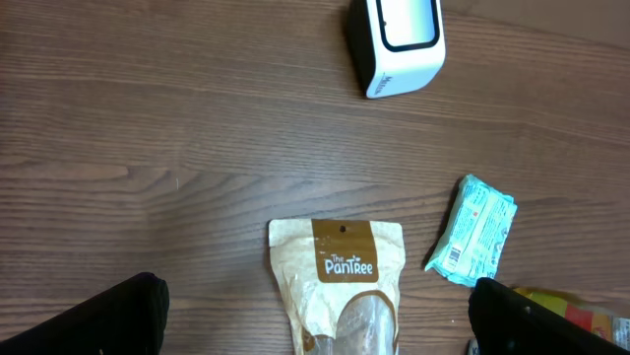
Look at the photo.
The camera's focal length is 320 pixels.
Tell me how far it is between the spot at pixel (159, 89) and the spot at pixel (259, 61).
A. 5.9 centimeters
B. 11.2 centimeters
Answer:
B
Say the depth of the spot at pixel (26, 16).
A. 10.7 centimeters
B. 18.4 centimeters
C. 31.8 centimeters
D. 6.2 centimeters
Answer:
C
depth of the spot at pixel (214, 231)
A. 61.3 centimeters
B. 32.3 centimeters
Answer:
B
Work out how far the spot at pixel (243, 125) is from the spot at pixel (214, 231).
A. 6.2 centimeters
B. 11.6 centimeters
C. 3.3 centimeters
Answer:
B
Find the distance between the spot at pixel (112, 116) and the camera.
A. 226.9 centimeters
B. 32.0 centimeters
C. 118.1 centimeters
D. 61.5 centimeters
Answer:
B
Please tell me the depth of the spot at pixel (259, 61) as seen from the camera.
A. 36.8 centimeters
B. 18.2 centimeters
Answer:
A
